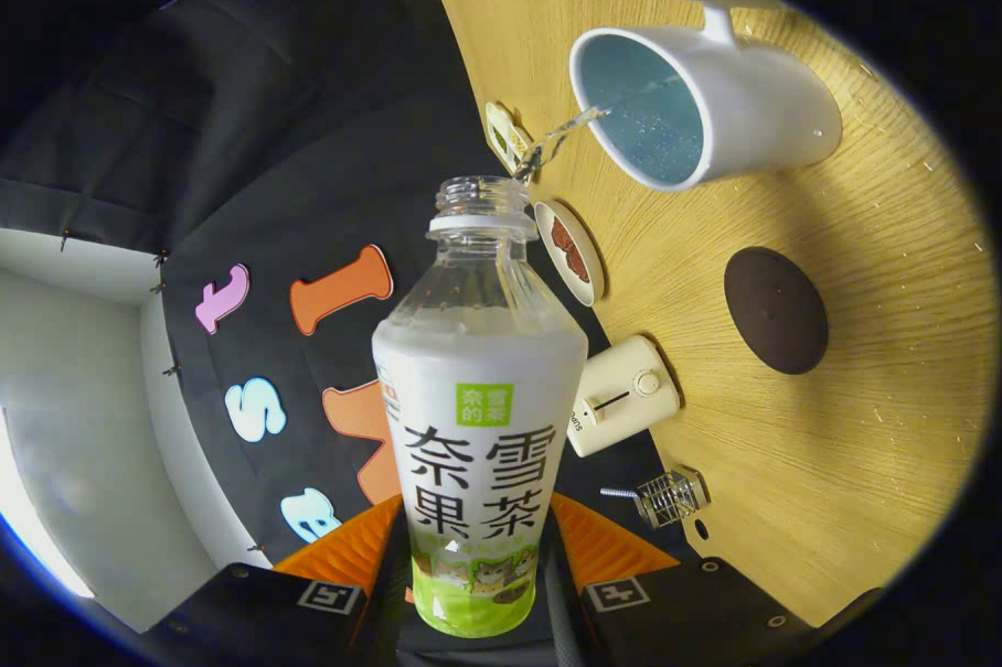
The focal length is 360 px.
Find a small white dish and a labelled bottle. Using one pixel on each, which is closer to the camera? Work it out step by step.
Small white dish: at (582, 240), depth ≈ 46.5 cm
Labelled bottle: at (479, 340), depth ≈ 7.7 cm
Compare the depths: 7.7 < 46.5
Closer to the camera: labelled bottle
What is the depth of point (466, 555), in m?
0.096
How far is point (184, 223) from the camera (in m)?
0.991
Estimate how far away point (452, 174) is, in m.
0.787
